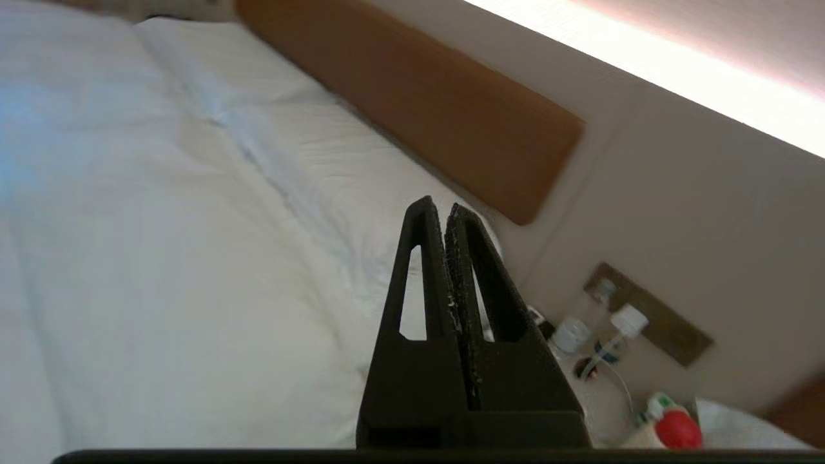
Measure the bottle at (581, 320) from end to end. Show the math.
Real size ~ 21.1 cm
Endpoints: (561, 349), (610, 280)
Size in pixels = sqrt((610 - 561)**2 + (349 - 280)**2) = 85 px
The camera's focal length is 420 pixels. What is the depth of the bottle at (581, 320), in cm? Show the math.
Depth = focal length * real size / size in pixels = 420 * 21.1 / 85 = 104.3 cm
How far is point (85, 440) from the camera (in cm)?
50.0
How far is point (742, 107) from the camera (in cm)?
75.2
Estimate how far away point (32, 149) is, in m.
0.916
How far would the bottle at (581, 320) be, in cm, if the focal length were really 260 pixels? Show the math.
Depth = focal length * real size / size in pixels = 260 * 21.1 / 85 = 64.5 cm
